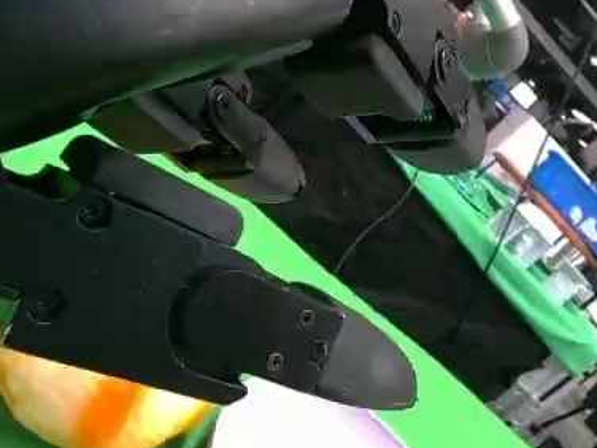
- estimated depth of the point at (562, 223): 104.1 centimetres
- the point at (132, 315) observed depth: 11.2 centimetres
- farthest of the point at (369, 243) and the point at (242, 315): The point at (369, 243)
- the point at (277, 78) z distance from camera: 87.6 centimetres
- the point at (512, 280) range from camera: 96.0 centimetres
- distance from the point at (277, 78) to the point at (512, 280): 47.5 centimetres
- the point at (580, 415) depth value: 284.6 centimetres
- point-to-point distance the point at (580, 415)–the point at (369, 243): 240.4 centimetres
